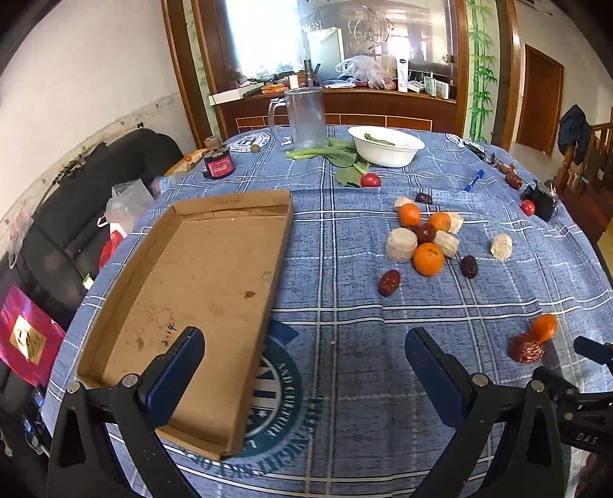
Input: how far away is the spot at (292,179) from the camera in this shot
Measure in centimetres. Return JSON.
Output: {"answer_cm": 41.0}
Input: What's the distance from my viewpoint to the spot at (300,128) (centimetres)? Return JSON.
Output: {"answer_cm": 45.6}
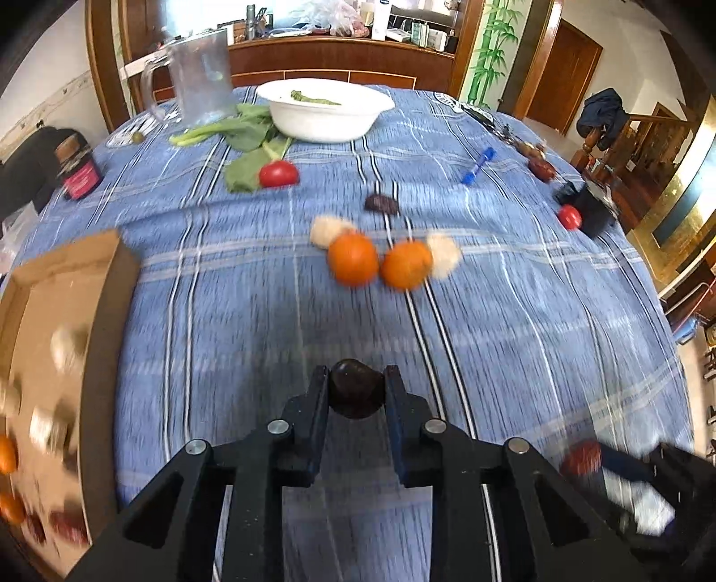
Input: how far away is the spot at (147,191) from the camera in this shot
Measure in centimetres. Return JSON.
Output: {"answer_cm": 20.9}
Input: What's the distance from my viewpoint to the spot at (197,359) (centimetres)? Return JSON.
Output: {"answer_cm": 13.6}
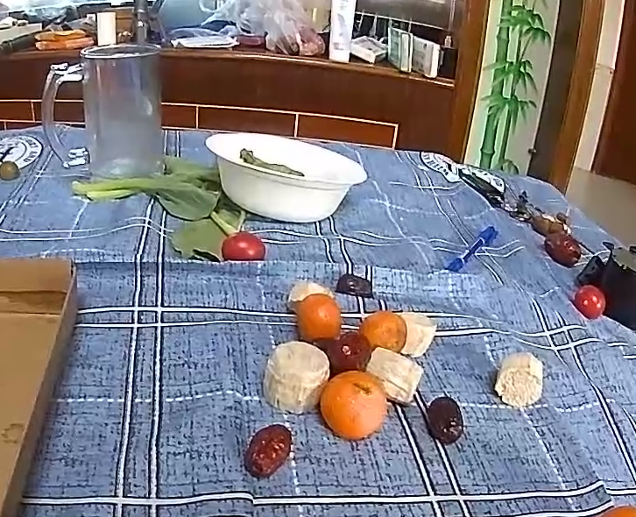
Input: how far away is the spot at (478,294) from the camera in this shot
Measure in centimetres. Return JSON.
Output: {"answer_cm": 43.2}
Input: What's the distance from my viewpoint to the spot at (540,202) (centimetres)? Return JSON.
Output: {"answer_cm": 68.6}
